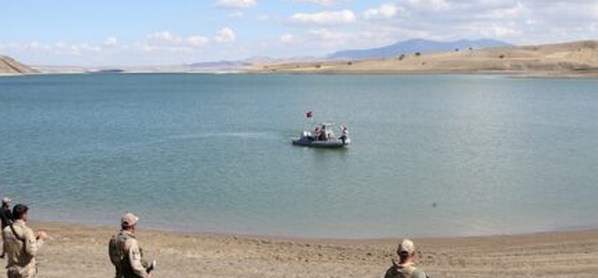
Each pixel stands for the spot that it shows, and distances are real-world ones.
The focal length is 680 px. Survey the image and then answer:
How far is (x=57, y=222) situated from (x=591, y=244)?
19115 mm

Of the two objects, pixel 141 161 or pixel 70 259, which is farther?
pixel 141 161

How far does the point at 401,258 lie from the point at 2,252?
50.0 feet

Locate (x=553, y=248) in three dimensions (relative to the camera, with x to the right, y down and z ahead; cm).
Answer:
(760, 328, 2014)

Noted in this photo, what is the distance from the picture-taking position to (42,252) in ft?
63.7

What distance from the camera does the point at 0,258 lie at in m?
19.3

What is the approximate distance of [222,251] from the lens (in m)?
20.4

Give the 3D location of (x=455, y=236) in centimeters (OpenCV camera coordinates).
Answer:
(551, 342, 2391)

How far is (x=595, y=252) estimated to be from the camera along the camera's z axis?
19002 millimetres

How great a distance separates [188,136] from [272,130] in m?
9.18

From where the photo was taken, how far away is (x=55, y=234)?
75.5ft

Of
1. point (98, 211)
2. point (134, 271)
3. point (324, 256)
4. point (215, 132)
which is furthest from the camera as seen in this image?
point (215, 132)

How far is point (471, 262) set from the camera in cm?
1833

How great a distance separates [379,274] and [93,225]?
44.7 ft

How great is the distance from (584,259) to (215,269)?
9.77 m

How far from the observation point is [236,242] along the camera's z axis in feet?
72.4

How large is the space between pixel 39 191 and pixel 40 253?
15.0 m

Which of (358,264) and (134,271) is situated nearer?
(134,271)

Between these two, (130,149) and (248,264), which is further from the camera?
(130,149)

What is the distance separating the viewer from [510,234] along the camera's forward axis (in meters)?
23.7

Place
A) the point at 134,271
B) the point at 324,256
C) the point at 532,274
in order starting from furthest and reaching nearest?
the point at 324,256, the point at 532,274, the point at 134,271

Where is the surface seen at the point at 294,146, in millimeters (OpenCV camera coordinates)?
(-333, 561, 52059)

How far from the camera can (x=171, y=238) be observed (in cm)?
2266
